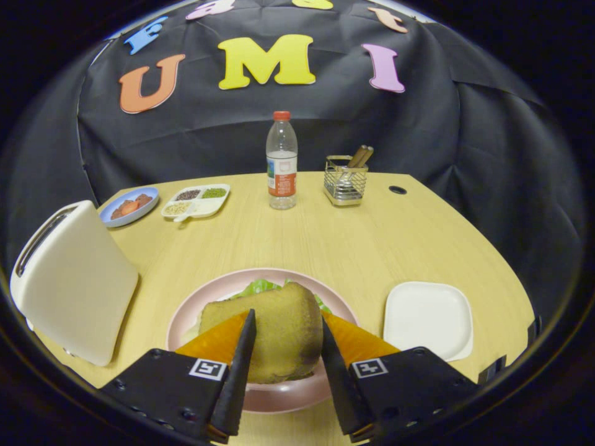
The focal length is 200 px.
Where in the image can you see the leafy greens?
(260, 287)

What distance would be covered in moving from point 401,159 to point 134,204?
39.25 inches

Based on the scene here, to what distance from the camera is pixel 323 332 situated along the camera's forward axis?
0.11m

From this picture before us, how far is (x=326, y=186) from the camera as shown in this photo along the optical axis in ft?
1.56

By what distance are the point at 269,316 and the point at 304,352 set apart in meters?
0.04

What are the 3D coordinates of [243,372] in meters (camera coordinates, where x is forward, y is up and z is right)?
(0.068, -0.086, -0.026)

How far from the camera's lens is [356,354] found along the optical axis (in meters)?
0.08

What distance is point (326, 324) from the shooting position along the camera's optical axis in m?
0.12

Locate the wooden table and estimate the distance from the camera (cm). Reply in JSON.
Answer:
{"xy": [321, 241], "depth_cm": 34.1}

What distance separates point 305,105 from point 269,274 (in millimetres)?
684

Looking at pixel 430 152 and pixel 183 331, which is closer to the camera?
pixel 183 331

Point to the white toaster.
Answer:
[74, 285]

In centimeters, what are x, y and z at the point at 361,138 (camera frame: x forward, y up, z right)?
(71.0, 39.3, 26.2)

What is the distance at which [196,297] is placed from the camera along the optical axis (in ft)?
0.65

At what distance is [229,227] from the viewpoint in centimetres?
37.5

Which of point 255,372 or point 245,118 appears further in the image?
point 245,118

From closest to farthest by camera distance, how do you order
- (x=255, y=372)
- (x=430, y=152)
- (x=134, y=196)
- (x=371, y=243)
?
(x=255, y=372) < (x=371, y=243) < (x=134, y=196) < (x=430, y=152)

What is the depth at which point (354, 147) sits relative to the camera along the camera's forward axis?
734mm

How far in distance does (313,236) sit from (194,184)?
0.44 metres

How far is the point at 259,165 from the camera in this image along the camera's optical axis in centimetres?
72.9

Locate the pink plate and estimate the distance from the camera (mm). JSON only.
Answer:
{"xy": [185, 322], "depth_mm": 170}
